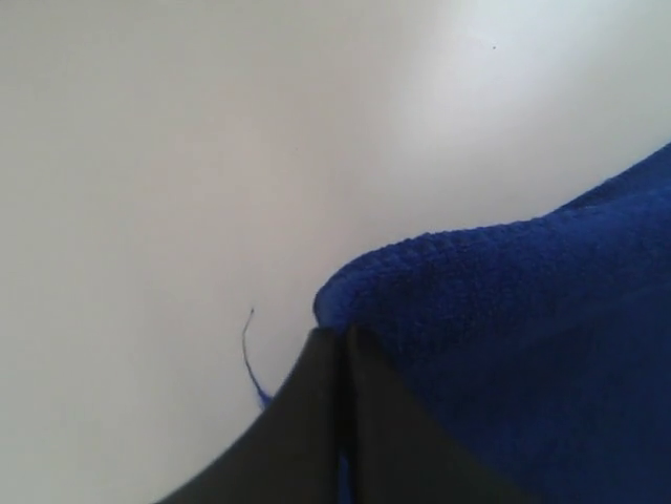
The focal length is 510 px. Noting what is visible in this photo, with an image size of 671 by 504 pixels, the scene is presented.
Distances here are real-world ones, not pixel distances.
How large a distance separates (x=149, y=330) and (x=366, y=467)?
146 mm

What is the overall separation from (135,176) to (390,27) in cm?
15.0

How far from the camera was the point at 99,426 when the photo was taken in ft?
0.587

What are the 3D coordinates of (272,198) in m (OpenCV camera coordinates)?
(-0.026, -0.013, 0.220)

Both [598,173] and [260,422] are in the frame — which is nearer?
[260,422]

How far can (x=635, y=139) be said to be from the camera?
0.258 m

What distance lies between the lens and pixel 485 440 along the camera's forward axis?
18.7cm

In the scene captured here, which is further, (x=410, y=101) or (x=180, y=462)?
(x=410, y=101)

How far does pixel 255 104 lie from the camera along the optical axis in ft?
0.787

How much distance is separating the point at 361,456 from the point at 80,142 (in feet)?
0.652

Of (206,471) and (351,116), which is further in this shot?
(351,116)

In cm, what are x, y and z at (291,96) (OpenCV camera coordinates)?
(-2.0, -6.3, 24.4)

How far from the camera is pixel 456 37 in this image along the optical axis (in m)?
0.273

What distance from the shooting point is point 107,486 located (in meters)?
0.172

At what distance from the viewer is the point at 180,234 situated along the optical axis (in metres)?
0.209

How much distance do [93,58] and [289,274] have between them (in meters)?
0.138

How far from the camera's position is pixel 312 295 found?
205 mm
